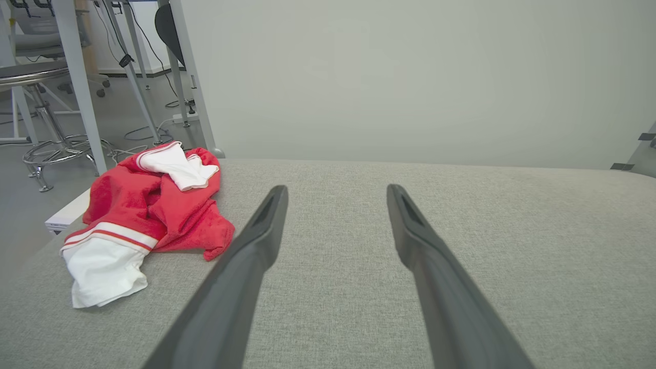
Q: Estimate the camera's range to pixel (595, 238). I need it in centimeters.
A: 30.1 centimeters.
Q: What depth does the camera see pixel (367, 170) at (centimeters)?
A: Its depth is about 44.1 centimeters.
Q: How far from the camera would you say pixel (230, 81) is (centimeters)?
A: 64.2 centimeters.
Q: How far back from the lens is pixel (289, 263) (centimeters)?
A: Around 26.8 centimeters.
